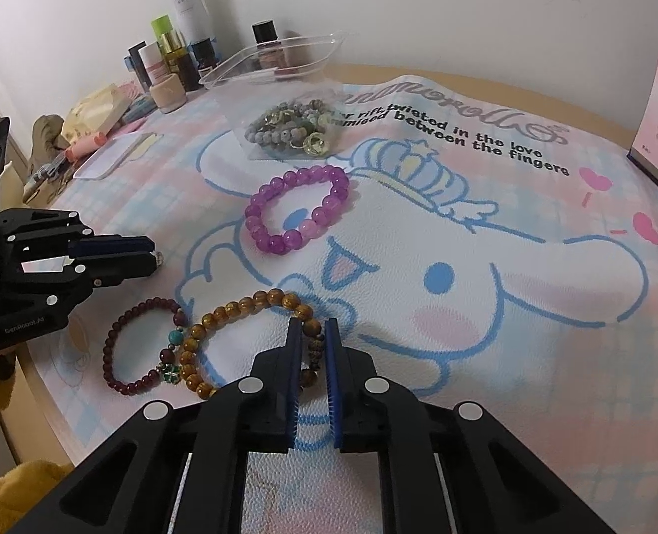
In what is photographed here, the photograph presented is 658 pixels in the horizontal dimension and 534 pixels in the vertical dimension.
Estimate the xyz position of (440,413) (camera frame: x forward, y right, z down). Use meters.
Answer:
(0.074, 0.031, 0.041)

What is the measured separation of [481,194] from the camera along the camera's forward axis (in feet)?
0.564

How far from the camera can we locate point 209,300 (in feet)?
0.510

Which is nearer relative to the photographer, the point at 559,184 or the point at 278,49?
the point at 559,184

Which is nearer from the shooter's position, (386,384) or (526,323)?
(386,384)

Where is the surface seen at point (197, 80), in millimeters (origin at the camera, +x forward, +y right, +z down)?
(399, -214, -306)

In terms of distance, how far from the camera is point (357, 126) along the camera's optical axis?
233 millimetres

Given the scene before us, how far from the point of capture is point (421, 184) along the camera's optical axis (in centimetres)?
18.2

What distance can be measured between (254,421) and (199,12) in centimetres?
52.5

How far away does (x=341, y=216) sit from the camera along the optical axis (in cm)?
16.4

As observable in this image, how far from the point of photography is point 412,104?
0.224 metres

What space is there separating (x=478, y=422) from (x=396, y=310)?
7.6 centimetres

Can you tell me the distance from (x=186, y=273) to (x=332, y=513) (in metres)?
0.150

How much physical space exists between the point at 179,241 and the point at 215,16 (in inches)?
17.18

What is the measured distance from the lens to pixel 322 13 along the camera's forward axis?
0.310 metres

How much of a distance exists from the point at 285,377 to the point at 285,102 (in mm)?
171

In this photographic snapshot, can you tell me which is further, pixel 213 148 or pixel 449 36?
pixel 449 36

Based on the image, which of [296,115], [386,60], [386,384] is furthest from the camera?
[386,60]

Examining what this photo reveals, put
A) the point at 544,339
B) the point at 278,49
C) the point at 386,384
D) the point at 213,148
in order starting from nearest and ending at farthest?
the point at 386,384 → the point at 544,339 → the point at 278,49 → the point at 213,148

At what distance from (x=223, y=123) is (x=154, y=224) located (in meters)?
0.145

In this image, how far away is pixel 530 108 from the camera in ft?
0.777

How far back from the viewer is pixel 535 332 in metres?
0.118

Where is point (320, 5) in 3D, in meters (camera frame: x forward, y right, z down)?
(0.300, -0.005, -0.353)
